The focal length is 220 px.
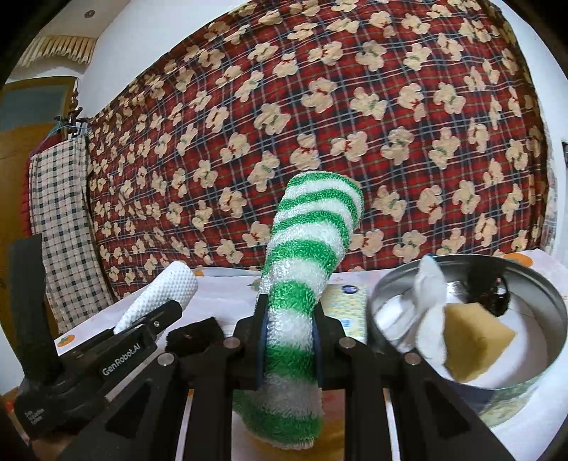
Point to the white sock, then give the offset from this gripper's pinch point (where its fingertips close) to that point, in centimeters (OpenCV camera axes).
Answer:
(167,290), offset (-11.2, 0.6, 4.9)

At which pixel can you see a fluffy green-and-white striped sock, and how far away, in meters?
(306, 269), 0.110 meters

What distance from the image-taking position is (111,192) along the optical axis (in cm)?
72.1

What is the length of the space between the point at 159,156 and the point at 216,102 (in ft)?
0.775

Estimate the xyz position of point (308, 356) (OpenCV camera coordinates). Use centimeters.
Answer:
(0.9, 4.8, 8.4)

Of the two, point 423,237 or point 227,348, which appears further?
point 423,237

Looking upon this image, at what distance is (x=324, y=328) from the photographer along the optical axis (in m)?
0.089

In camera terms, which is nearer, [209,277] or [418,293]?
[418,293]

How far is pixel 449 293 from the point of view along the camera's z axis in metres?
0.277

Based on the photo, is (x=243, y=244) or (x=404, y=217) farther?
(x=243, y=244)

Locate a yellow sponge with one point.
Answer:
[476, 340]

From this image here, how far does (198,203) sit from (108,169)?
1.849 ft

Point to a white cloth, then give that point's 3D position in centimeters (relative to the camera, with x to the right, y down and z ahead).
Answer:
(431, 287), at (18.2, 5.4, 22.7)

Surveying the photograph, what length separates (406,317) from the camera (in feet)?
0.744

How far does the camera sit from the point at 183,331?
0.999ft

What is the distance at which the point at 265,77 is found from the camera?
1.213 ft

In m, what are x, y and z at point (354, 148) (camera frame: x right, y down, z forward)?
(0.130, -0.182, 0.372)

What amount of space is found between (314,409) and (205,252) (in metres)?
0.560

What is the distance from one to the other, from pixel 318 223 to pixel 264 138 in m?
0.361

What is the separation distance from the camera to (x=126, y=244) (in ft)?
2.450

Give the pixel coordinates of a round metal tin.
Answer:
(532,376)

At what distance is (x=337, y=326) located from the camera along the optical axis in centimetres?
9.0
